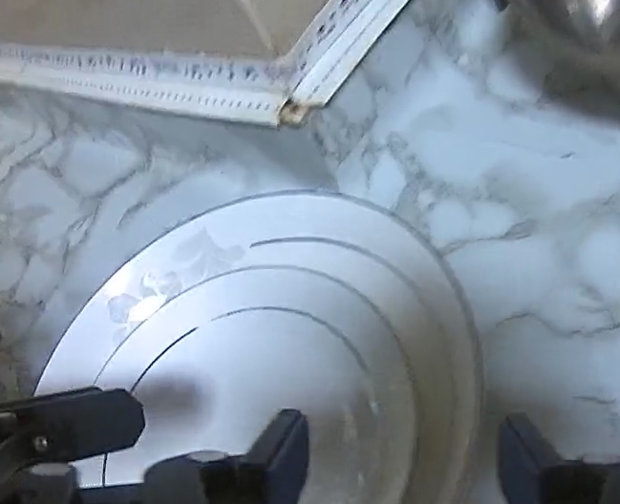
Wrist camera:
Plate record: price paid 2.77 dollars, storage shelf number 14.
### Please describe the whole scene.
A round plate with thin dark rings and a pale floral design sits on a marble-patterned surface, with dark gripper parts reaching over it from the bottom of the view. At the top left is the corner of a flat brownish item with a pale, marked border, and part of a shiny metallic object shows at the top right.

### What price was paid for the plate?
2.77 dollars

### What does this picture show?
It shows a robot gripper above a decorated round plate on a marble-patterned surface, with parts of other objects at the top.

### Can you tell how far the surface at [348, 0] is from the camera?
about 12.5 in

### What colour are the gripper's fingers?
Black

### So which is further, the spot at [229, 89] or the surface at [555, 30]?
the spot at [229, 89]

### quick q: the surface at [295, 221] under 20 in from the cam? (Y/N)
Y

### What distance is there between the surface at [179, 379] and the spot at [229, 89]?
about 5.5 in

